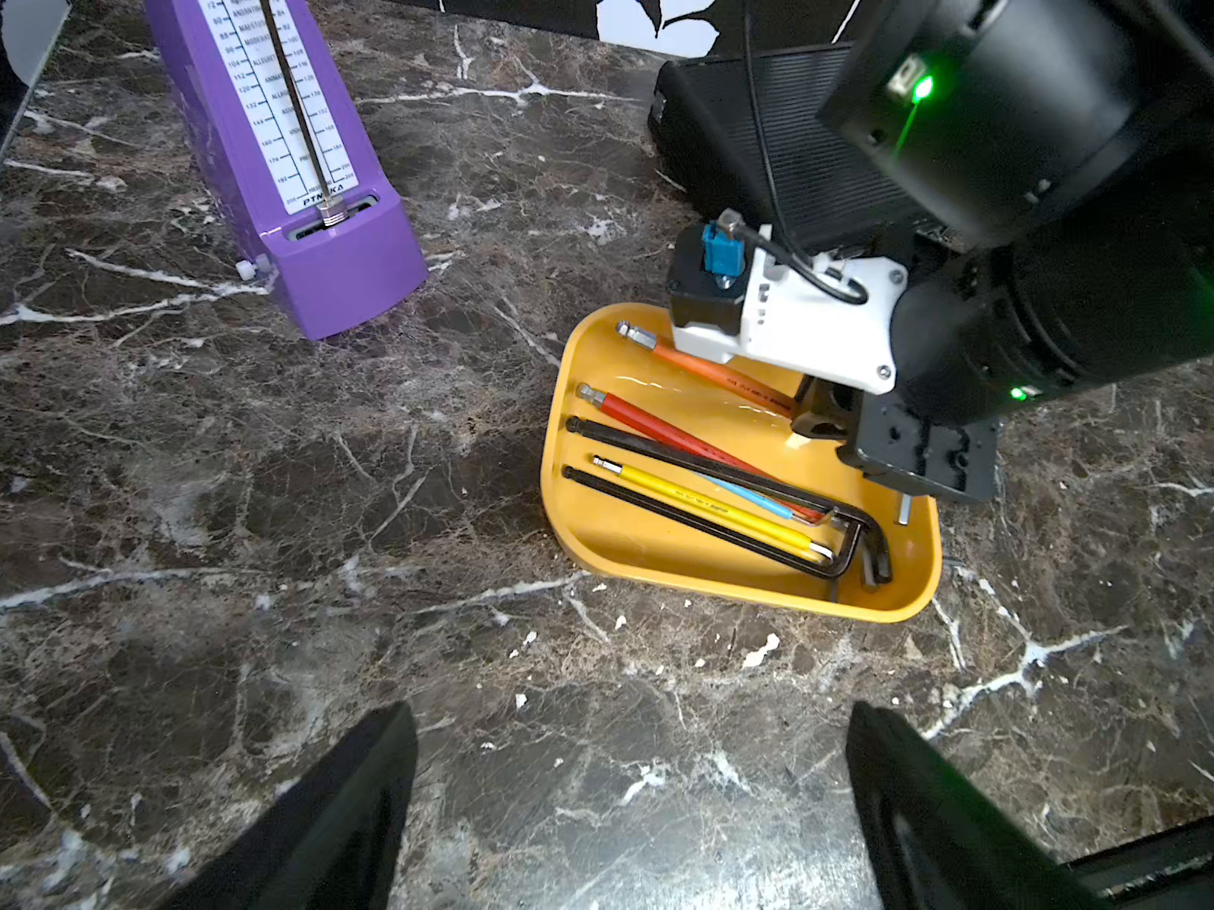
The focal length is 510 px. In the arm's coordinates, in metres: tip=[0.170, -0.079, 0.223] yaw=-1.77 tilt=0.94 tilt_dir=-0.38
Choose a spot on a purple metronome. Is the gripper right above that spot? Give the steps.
Purple metronome: pixel (309, 197)
Where the gripper would land: (548, 712)
Gap right in the image ≈ -0.155 m
Gap up in the image ≈ 0.241 m
Image right, in the arm's axes = (cos(yaw), sin(yaw)) = (cos(-1.77), sin(-1.77)) = (-0.198, -0.980)
Image up, in the arm's axes = (-sin(yaw), cos(yaw)) = (0.980, -0.198)
Move = gap right * image right + gap up * image up = -0.155 * (-0.198, -0.980) + 0.241 * (0.980, -0.198) = (0.267, 0.104) m
Target = tip + move = (0.170, -0.079) + (0.267, 0.104) = (0.437, 0.025) m
Length of the move = sqrt(0.267^2 + 0.104^2) = 0.287 m
Lined up (within 0.02 m)? 0.287 >= 0.02, so no
